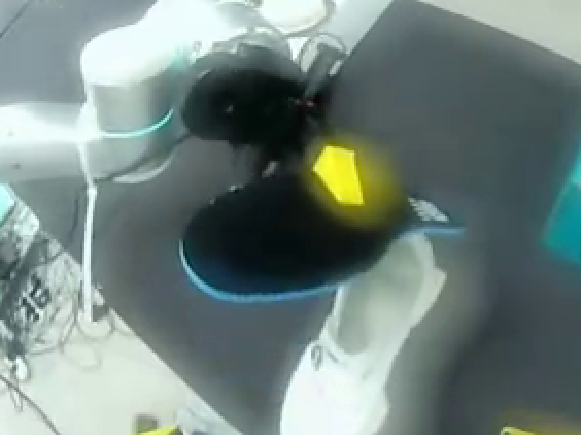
| the spot at pixel x=118, y=370 range from camera | 144.3 centimeters. |
| the spot at pixel x=211, y=168 distance from the spot at pixel x=118, y=370 | 112.8 centimeters. |
| the spot at pixel x=202, y=165 depth value | 65.9 centimeters. |
| camera-to-spot at pixel x=266, y=310 distance | 53.7 centimeters. |
